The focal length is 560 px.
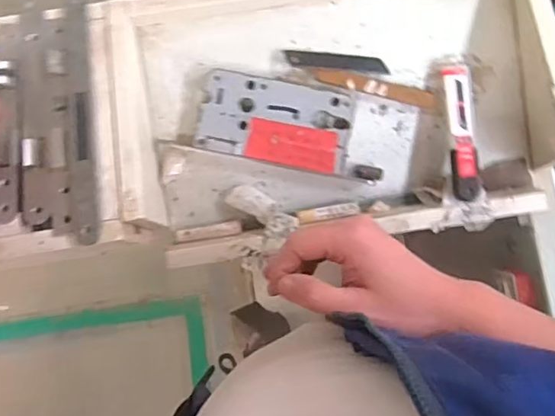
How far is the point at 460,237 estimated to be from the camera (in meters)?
1.615

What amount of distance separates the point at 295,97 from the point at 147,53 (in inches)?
5.78

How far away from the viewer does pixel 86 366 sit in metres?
1.756

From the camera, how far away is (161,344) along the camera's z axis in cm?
181.2

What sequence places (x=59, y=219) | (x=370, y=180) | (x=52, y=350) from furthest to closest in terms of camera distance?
(x=52, y=350) > (x=370, y=180) > (x=59, y=219)

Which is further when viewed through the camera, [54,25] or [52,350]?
[52,350]

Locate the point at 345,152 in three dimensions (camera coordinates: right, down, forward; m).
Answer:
(0.066, -0.056, 0.527)

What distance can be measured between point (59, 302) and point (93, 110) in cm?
137.6

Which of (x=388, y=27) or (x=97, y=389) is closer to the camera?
(x=388, y=27)

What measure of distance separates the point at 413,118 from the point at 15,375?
1529 millimetres

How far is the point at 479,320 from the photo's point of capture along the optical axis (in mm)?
380

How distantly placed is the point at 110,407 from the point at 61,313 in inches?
12.12

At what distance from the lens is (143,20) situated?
1.689ft

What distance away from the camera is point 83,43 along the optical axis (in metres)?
0.494

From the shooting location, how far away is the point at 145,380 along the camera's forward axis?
70.59 inches

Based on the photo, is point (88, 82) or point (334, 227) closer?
point (334, 227)

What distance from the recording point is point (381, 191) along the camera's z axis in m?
0.545

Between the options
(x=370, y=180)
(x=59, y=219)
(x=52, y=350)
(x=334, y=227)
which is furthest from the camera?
(x=52, y=350)

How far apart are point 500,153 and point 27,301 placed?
1519mm

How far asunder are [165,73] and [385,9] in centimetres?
22.0

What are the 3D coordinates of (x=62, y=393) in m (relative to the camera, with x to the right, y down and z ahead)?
(-0.608, 0.513, 1.726)

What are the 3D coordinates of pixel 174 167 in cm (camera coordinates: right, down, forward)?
(-9.7, -4.2, 54.0)

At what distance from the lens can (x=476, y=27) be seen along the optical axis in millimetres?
511
